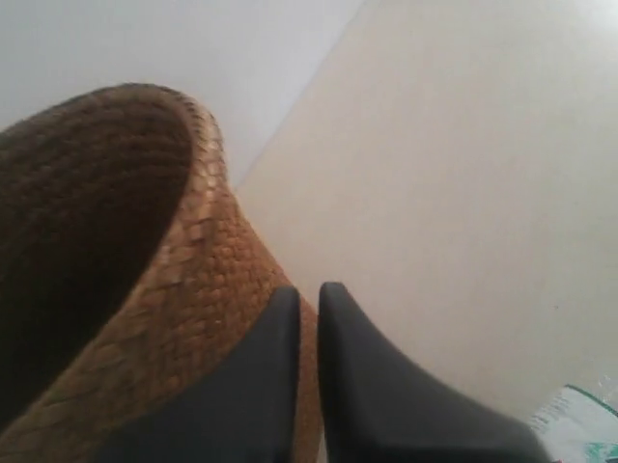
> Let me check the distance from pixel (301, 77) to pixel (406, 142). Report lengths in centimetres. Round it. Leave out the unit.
18
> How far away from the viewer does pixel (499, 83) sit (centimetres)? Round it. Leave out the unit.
52
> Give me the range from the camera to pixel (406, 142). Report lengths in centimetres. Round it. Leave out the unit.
52
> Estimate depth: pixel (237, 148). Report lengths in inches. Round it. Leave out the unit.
22
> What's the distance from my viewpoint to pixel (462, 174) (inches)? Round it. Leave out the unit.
18
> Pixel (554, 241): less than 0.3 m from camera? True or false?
False.
